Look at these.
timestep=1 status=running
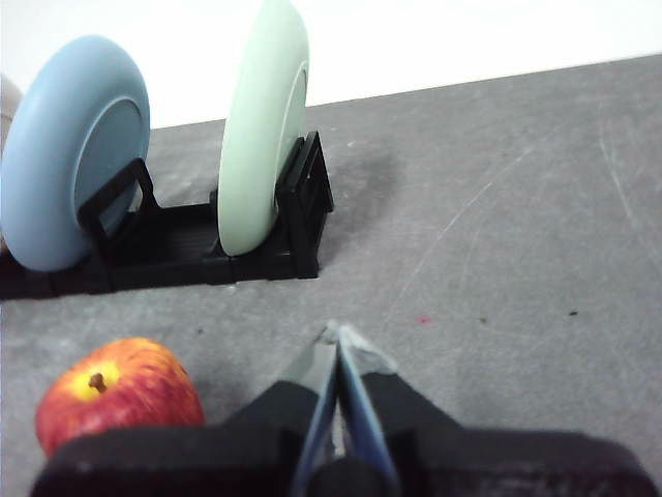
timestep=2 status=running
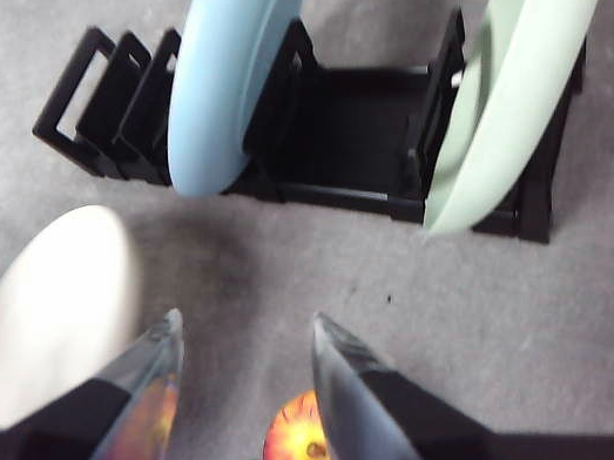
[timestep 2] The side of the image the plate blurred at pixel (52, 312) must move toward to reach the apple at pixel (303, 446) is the right.
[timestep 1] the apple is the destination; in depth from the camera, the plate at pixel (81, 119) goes closer
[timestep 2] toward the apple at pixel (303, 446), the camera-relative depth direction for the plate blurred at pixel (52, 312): closer
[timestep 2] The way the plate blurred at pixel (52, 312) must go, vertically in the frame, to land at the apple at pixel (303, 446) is down.
